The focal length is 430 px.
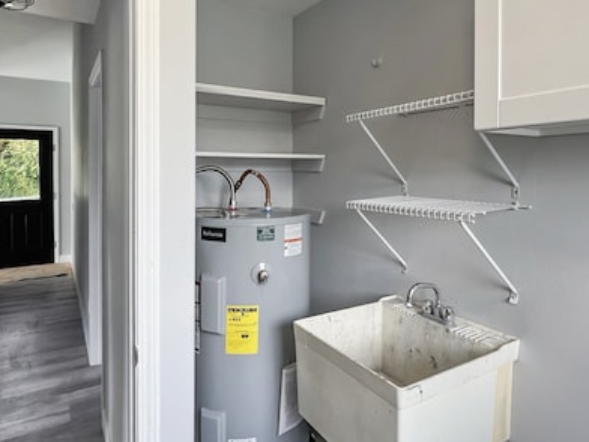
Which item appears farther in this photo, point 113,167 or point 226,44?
point 226,44

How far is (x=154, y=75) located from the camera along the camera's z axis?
1.27m

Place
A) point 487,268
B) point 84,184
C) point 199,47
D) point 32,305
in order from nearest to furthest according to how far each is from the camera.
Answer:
point 487,268, point 199,47, point 84,184, point 32,305

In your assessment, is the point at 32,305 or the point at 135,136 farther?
the point at 32,305

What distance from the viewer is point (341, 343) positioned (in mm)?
1790

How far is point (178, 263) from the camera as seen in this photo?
4.45 feet

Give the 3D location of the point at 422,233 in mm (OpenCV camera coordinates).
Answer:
(544, 53, 1796)

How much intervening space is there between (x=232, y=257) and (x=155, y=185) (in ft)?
1.92

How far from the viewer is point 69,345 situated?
12.1 feet

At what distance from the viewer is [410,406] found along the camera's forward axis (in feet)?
3.89

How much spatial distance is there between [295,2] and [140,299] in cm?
185

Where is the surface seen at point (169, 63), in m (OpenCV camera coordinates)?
(-0.37, -0.47, 1.30)

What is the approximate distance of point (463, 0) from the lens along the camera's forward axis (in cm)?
156

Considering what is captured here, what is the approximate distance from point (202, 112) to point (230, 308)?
110 centimetres

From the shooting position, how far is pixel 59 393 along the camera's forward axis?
115 inches

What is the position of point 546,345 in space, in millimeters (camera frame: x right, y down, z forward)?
(817, 400, 1368)

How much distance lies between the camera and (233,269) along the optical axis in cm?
180

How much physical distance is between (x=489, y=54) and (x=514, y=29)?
9cm

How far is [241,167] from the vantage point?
248 centimetres

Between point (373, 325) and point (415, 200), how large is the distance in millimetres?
577

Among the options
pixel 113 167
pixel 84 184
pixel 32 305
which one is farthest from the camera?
pixel 32 305

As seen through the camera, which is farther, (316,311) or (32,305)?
(32,305)

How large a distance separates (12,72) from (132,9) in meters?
5.83
